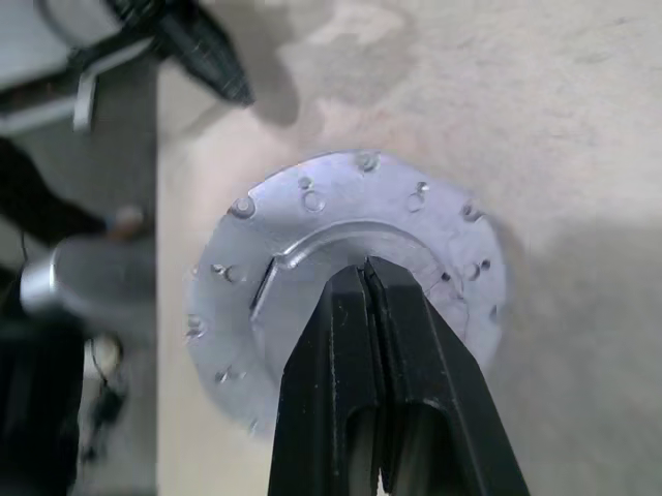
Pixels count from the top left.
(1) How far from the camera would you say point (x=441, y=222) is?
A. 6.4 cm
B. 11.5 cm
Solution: B
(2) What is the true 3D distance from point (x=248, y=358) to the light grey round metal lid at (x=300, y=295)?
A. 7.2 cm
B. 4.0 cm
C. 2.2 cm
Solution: C
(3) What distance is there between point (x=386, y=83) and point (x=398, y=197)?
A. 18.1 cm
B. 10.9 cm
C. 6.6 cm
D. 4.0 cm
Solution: A
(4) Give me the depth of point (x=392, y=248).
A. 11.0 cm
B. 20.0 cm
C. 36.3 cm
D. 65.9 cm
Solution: A
